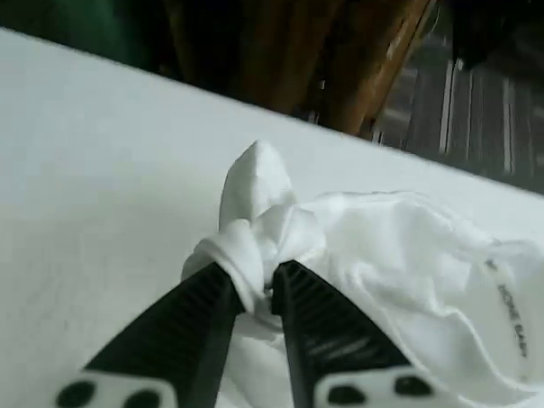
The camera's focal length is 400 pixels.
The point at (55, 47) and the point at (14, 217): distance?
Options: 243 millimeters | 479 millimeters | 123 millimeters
243 millimeters
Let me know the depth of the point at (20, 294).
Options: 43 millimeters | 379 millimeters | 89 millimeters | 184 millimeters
379 millimeters
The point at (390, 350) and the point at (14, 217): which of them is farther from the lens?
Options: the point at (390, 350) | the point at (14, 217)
the point at (14, 217)
